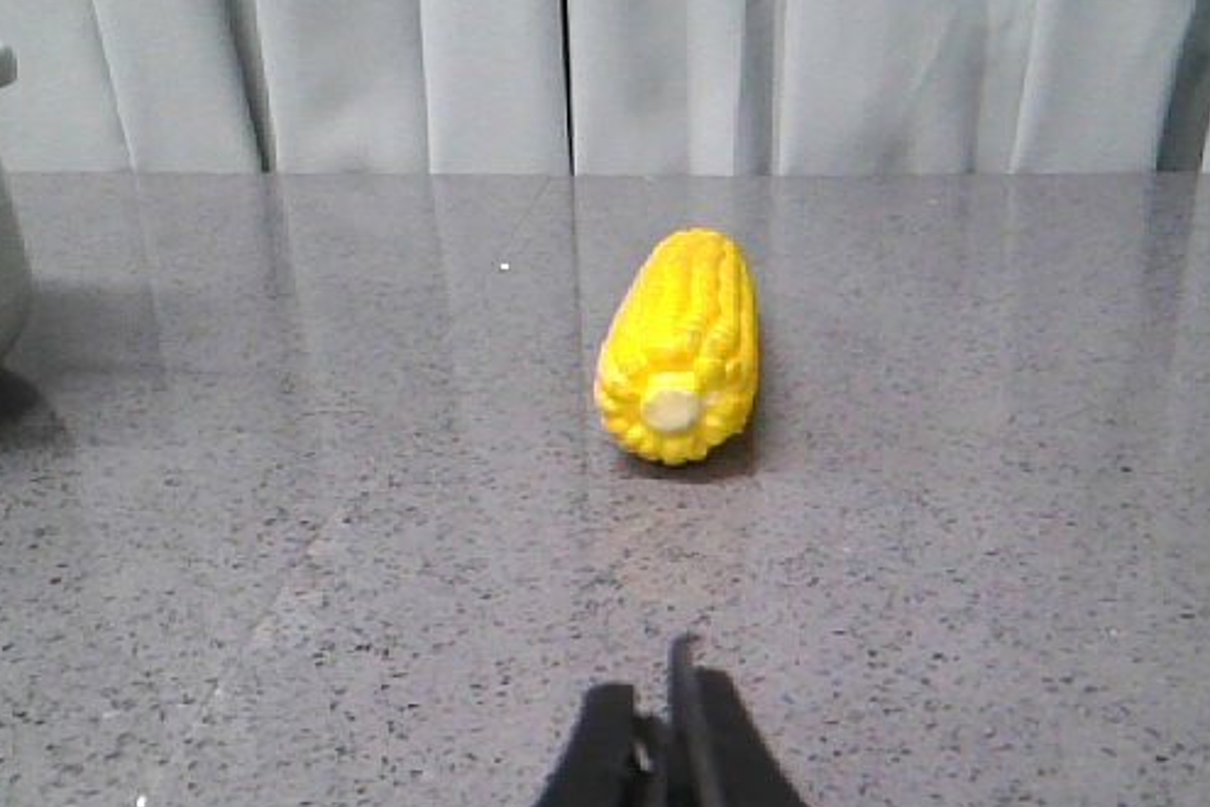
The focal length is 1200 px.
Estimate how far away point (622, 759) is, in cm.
9.5
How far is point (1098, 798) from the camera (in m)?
0.240
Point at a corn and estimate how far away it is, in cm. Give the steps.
Pixel: (678, 358)
Edges: (602, 347), (756, 347)
Apparent span = 756 - 602 = 154 px
Actual span ~ 4.8 cm
Depth = focal length * actual span / apparent span = 1200 * 4.8 / 154 = 37.4 cm
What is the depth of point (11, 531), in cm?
34.6
